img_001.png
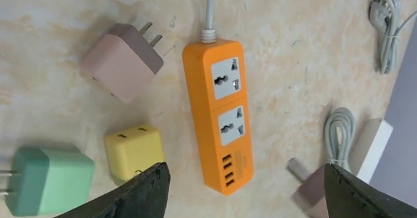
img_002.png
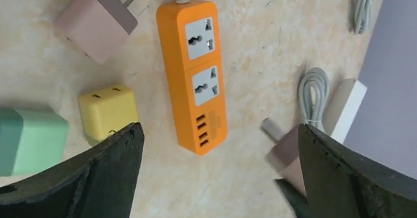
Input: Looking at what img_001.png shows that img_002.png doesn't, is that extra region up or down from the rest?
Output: up
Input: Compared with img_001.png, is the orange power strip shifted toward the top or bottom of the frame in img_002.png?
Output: top
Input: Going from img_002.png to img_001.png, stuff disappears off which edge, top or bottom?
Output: bottom
